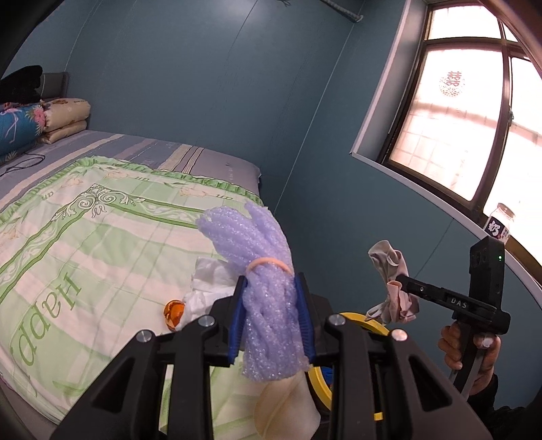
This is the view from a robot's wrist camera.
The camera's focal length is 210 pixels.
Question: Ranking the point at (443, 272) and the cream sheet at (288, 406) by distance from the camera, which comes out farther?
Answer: the point at (443, 272)

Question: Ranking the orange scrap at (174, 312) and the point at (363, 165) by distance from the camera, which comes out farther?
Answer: the point at (363, 165)

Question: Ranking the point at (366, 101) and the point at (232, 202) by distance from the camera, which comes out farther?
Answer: the point at (366, 101)

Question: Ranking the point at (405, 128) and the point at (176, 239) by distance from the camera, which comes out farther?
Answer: the point at (405, 128)

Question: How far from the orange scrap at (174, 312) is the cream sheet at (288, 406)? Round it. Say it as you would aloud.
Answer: ten inches

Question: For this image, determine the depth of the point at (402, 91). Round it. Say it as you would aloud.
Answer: thirty-one inches

